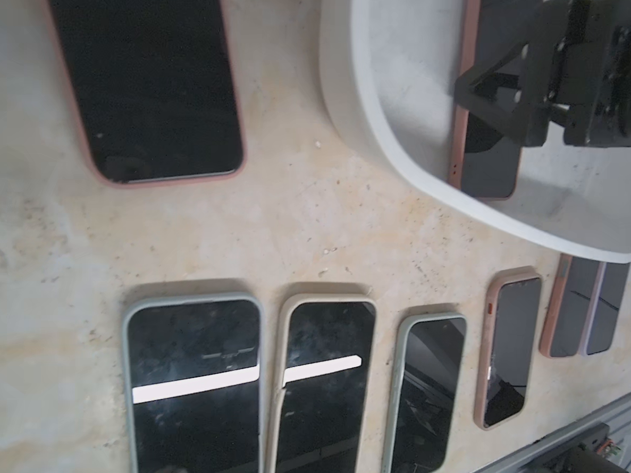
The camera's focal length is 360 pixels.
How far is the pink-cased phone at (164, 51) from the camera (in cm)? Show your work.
Actual size ≈ 7.0 cm
Edges: (66, 67), (226, 42)
Size in the image = √((226 - 66)² + (67 - 42)²) = 162 px
Distance = focal length × actual size / size in the image = 360 × 7.0 / 162 = 15.6 cm
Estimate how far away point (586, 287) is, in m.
0.414
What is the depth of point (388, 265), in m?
0.269
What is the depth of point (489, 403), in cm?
36.1
